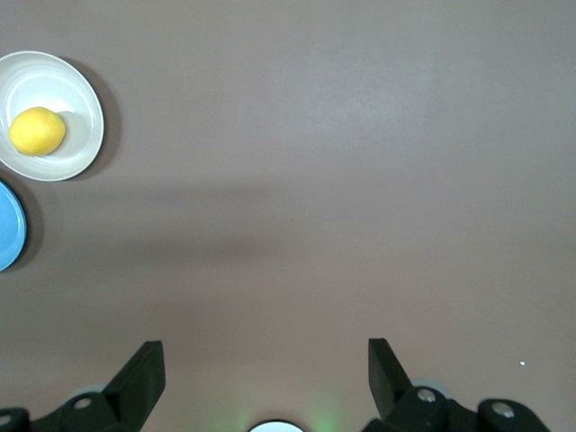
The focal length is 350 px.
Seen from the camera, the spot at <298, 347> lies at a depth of 66.2 centimetres.
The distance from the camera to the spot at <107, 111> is 56.7 centimetres.
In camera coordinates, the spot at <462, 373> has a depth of 67.5 centimetres.
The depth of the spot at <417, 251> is 61.9 centimetres.
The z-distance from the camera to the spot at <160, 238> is 61.6 centimetres.
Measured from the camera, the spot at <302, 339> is 65.8 centimetres away.
